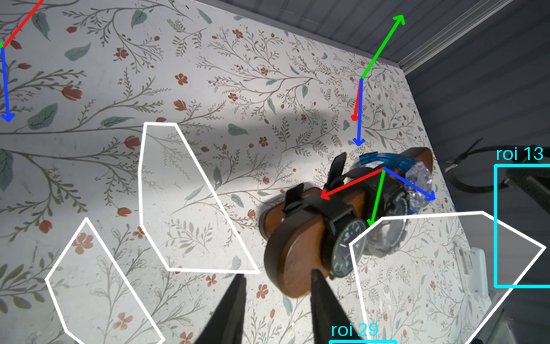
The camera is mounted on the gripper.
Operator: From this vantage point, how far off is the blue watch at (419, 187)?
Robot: The estimated depth of the blue watch at (419, 187) from the camera is 17.5 centimetres.
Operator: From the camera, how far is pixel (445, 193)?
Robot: The camera is separated from pixel (445, 193) by 57.0 centimetres.
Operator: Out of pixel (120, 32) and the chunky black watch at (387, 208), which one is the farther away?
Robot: When pixel (120, 32) and the chunky black watch at (387, 208) are compared by camera distance, the farther is pixel (120, 32).
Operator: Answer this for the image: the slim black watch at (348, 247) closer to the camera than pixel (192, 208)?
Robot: Yes
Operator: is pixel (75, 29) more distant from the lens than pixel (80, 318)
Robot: Yes
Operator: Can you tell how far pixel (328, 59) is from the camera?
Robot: Seen from the camera, pixel (328, 59) lies at a depth of 45.8 centimetres.
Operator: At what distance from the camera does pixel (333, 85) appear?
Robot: The range from the camera to pixel (333, 85) is 44.0 centimetres.
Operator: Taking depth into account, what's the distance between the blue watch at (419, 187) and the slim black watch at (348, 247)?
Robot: The straight-line distance between the blue watch at (419, 187) and the slim black watch at (348, 247) is 9.9 centimetres.
